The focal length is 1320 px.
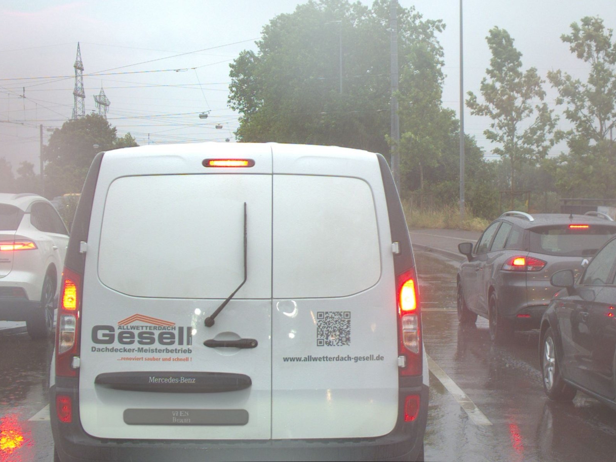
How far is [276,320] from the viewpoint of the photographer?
579 centimetres

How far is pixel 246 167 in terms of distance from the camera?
5.85m

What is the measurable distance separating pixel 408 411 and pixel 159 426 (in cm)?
109

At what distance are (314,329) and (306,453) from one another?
1.76ft

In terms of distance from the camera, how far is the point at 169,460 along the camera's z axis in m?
5.71

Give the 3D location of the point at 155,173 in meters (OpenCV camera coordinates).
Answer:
(-0.67, -0.25, 5.86)

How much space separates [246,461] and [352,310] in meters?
0.79

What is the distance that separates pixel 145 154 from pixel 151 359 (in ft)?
2.92

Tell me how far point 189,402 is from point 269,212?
894 mm

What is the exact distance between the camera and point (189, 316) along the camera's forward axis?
18.9ft

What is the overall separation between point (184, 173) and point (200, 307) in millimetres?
593

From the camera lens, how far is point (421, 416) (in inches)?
228

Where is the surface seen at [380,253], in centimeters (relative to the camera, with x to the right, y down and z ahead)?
(32, 10, 585)

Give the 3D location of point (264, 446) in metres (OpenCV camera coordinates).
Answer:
(-0.19, 0.93, 5.74)

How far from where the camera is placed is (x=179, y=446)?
18.9 feet

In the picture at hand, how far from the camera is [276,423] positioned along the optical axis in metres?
5.73

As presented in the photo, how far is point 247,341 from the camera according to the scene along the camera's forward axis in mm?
5758

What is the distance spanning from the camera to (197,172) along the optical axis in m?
5.86
